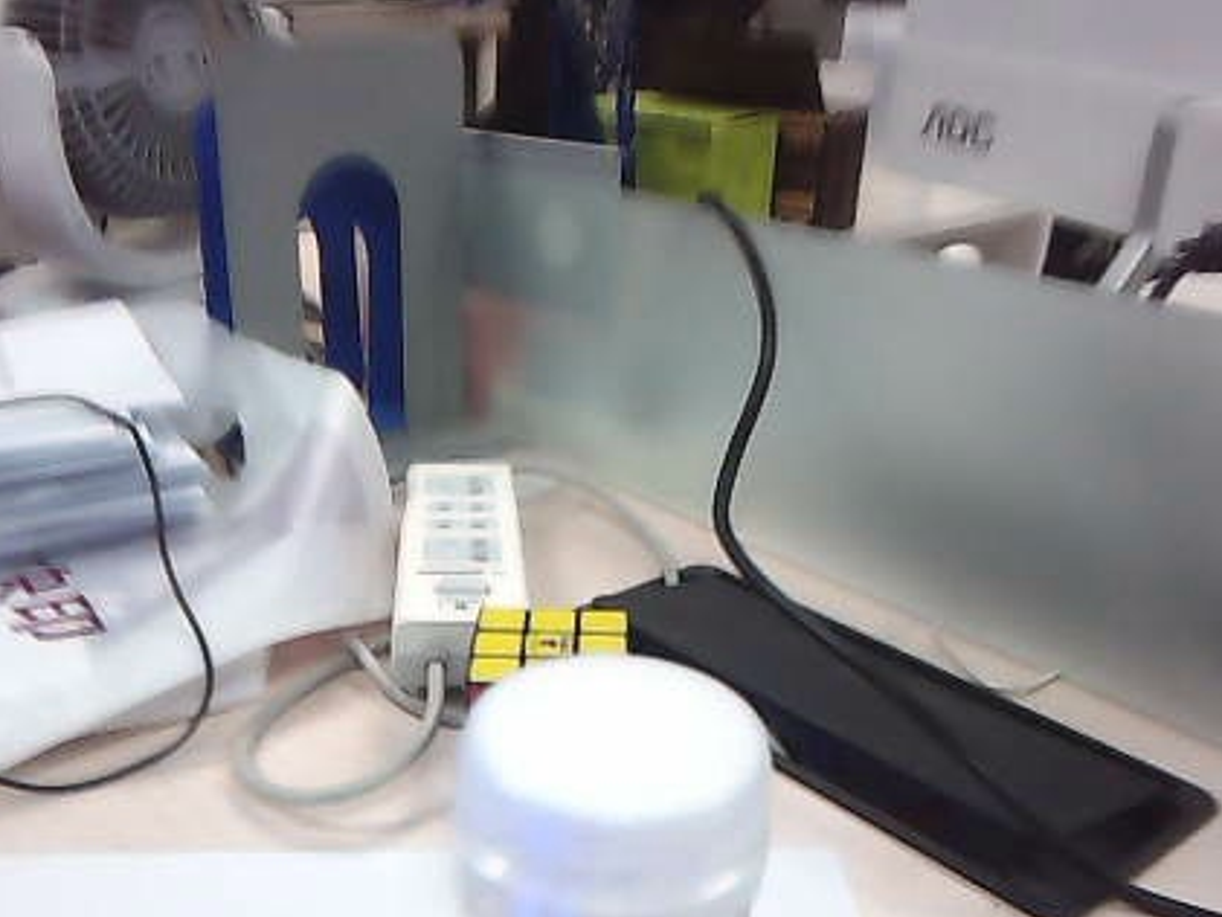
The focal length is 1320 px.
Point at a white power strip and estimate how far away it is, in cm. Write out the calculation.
Location: (460, 529)
Opposite edges: (397, 574), (522, 580)
Size in pixels = √((522 - 397)² + (580 - 574)²) = 125 px
Real size ≈ 5.4 cm
Depth = focal length × real size / size in pixels = 1320 × 5.4 / 125 = 57.0 cm
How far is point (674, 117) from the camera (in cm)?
90.7
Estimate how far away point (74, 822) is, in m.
0.48
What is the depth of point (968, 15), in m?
0.76
